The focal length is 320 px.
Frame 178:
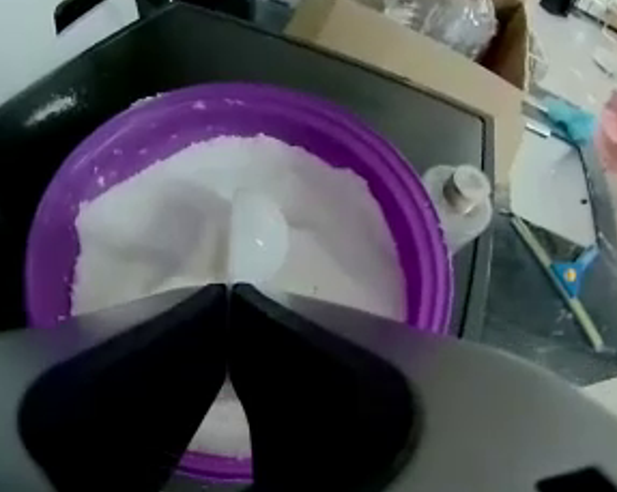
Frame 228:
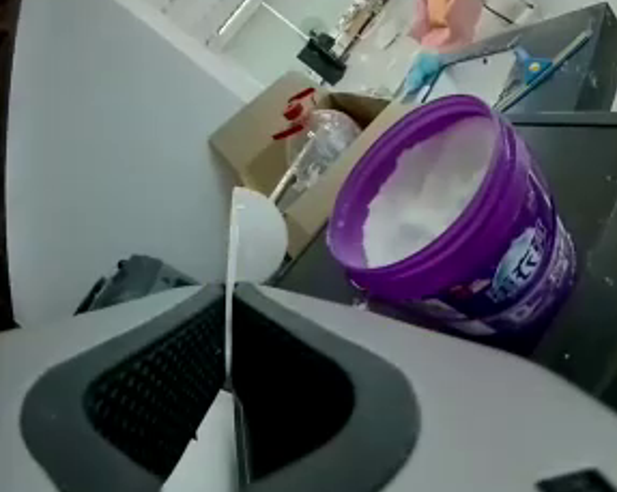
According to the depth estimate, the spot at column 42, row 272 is 1.362 m from the camera.
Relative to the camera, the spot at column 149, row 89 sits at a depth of 1.241 m.
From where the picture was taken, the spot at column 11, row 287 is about 1.323 m away.
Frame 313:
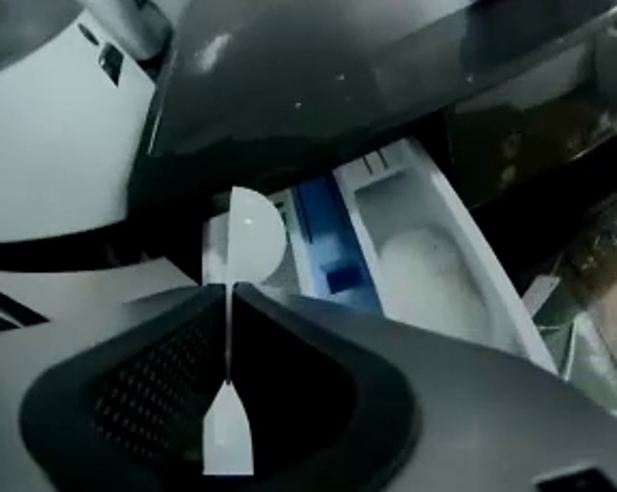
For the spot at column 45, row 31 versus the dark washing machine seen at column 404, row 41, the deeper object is the spot at column 45, row 31.
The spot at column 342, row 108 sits 0.171 m from the camera.
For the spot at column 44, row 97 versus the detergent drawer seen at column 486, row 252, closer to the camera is the detergent drawer seen at column 486, row 252.
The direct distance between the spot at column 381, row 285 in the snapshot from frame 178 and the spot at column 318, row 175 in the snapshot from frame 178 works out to 0.065 m.
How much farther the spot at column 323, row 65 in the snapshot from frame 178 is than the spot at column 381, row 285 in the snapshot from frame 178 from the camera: 0.261 m.
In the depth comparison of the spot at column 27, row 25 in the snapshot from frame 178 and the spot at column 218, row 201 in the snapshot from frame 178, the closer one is the spot at column 218, row 201 in the snapshot from frame 178.
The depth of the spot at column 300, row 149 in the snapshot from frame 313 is 0.169 m.
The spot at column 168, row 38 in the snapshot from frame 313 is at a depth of 0.932 m.
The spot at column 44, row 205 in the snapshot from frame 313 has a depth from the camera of 0.336 m.
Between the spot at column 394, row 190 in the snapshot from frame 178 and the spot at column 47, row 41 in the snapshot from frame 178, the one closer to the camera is the spot at column 394, row 190 in the snapshot from frame 178.
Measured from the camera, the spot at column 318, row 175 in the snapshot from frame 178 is 0.177 m away.
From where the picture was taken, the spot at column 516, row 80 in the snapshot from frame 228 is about 0.809 m away.
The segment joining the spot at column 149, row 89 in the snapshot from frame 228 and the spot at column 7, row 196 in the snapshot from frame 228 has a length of 0.905 m.
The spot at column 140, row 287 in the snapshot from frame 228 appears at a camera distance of 1.074 m.
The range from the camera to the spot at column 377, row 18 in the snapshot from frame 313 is 0.201 m.
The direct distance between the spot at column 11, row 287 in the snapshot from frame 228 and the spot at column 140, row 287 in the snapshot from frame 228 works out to 0.960 m.
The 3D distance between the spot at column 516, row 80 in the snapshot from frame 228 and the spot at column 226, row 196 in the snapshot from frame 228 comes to 1.256 m.
